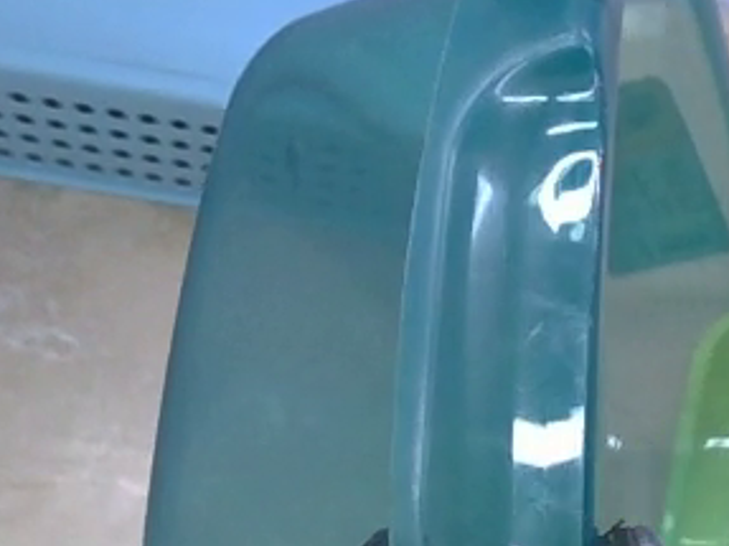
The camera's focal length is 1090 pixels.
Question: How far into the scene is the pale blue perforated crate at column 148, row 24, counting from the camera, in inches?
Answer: ~22.5 inches

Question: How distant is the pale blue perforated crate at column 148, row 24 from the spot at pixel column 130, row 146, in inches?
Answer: ~2.4 inches

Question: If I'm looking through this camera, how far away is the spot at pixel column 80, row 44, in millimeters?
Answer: ~562 millimeters

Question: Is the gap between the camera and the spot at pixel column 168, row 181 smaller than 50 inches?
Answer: yes

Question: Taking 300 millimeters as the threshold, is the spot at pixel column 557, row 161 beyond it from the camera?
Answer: no

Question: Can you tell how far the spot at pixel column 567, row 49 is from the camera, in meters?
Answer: ~0.141 meters

